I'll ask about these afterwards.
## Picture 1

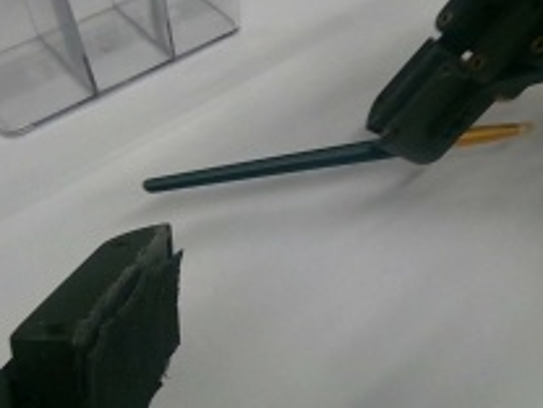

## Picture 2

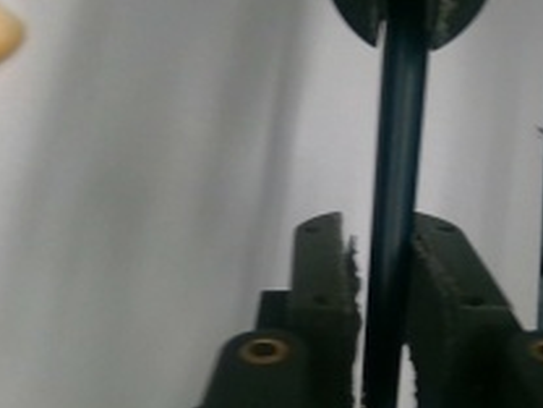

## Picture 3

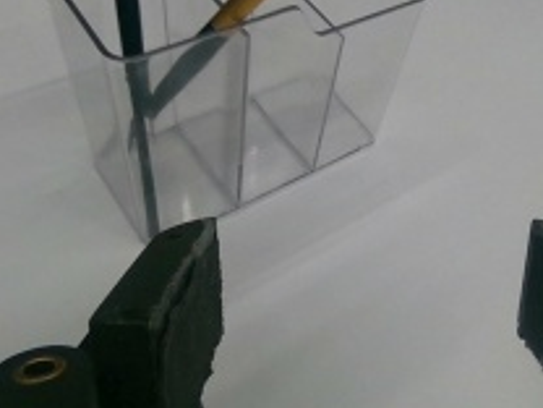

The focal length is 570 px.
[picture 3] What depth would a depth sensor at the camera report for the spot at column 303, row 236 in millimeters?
253mm
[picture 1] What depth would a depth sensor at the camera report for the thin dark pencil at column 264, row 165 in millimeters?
221mm
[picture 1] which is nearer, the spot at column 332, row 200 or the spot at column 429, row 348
The spot at column 429, row 348
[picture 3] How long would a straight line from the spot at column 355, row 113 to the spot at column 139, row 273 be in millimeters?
187mm
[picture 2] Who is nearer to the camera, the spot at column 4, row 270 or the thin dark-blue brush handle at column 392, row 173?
The thin dark-blue brush handle at column 392, row 173
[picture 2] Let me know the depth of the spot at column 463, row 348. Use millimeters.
68mm
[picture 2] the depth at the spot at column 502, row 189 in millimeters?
176mm
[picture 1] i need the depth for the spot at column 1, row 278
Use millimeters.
213mm
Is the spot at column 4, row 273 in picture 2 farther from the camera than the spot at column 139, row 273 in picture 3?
Yes
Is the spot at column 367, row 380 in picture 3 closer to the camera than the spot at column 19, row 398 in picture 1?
No
